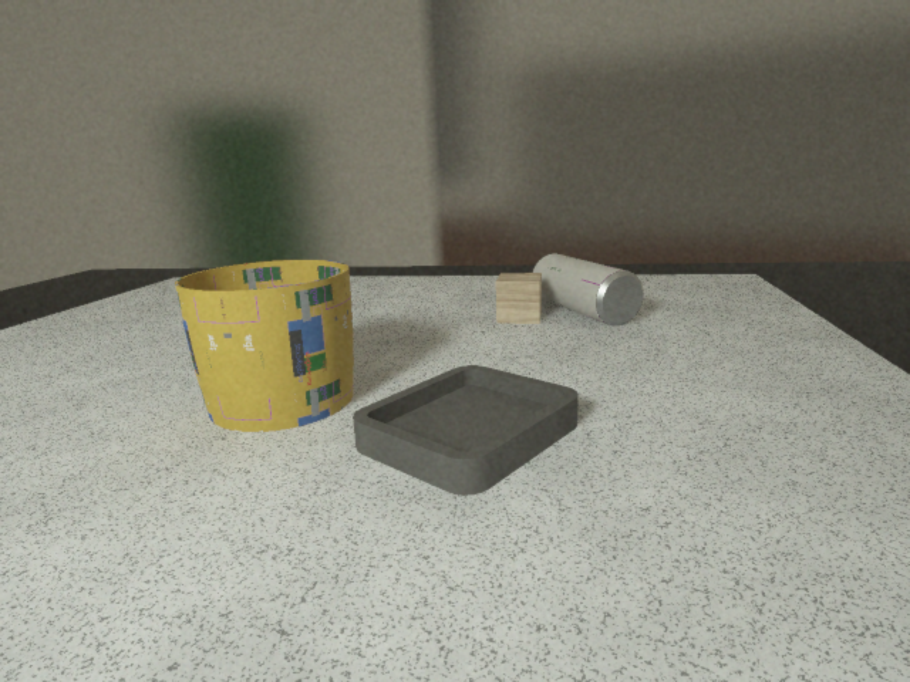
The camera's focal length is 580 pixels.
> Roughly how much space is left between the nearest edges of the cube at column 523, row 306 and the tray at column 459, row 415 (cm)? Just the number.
18.0
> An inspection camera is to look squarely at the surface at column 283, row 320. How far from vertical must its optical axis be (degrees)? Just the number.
89
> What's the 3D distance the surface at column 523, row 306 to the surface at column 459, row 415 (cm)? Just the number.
24.0
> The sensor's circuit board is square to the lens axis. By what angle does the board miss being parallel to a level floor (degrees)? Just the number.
73
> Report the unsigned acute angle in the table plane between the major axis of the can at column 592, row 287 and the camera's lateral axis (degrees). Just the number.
69
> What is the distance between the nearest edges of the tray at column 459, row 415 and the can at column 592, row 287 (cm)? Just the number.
18.2
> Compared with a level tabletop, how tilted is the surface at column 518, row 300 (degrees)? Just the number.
90
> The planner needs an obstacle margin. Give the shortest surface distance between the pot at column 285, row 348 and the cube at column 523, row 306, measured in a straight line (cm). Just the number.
19.1
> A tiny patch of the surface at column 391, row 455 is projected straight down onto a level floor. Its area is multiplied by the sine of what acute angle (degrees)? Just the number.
0
